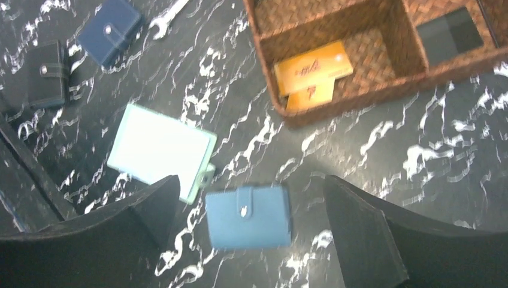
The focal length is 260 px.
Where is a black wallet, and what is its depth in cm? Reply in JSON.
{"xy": [47, 56], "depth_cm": 43.2}
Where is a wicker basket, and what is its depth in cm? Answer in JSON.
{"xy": [295, 25], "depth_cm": 27.8}
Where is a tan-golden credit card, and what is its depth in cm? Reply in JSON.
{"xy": [320, 65], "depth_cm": 33.2}
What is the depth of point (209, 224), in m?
0.34
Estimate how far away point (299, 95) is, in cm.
32.8
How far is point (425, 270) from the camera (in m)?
0.06
